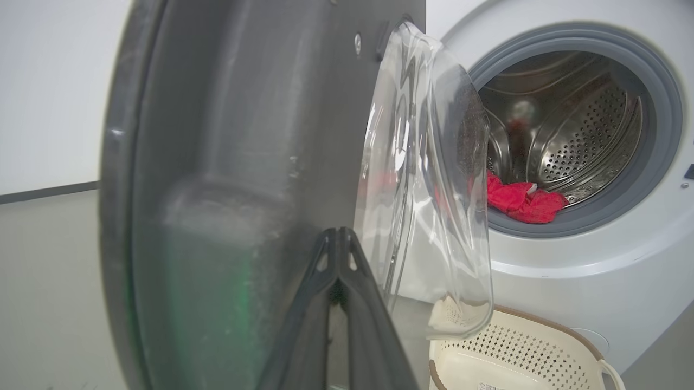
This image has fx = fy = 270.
[INFO] the surface at <590, 99> z distance from camera: 24.4 in
[INFO] camera depth of the surface at <625, 23>: 12.1 in
[INFO] distance camera to the surface at <594, 314>: 18.9 in
[INFO] the surface at <629, 115> or the surface at <614, 49> nearer camera: the surface at <614, 49>
[INFO] the surface at <602, 164> camera range: 26.0 in
[INFO] dist the surface at <614, 49> to the surface at <625, 23>: 1.3 in
[INFO] the surface at <556, 150> depth value: 27.5 in
[INFO] measured distance the surface at <629, 115> to the surface at <602, 164>: 5.1 in
